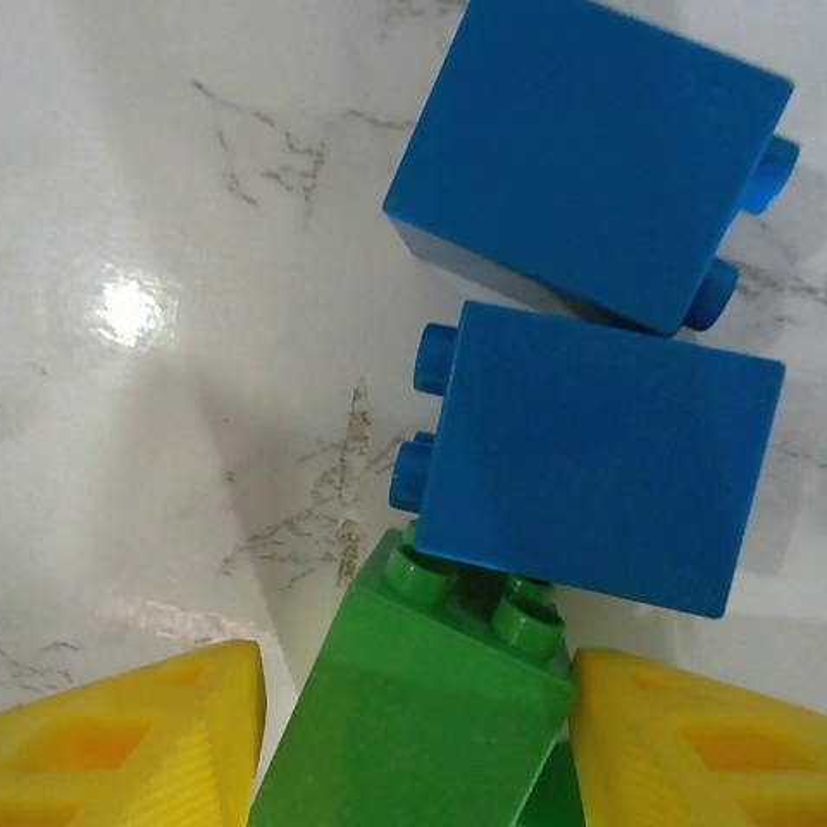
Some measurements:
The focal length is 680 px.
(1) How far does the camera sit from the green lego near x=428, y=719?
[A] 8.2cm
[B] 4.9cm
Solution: A
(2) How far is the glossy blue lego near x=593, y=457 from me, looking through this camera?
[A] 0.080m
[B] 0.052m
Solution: A
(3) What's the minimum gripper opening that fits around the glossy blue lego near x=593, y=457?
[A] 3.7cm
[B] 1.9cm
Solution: A
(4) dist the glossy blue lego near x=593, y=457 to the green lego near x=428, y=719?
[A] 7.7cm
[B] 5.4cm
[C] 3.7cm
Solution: C
